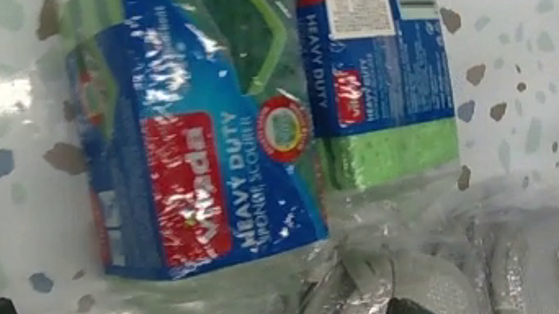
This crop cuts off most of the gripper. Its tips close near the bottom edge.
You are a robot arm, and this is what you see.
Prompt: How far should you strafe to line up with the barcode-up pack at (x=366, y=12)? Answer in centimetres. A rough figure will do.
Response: Best guess: 6 centimetres right.

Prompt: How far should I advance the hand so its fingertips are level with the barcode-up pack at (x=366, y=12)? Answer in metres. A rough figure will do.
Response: Approx. 0.15 metres.

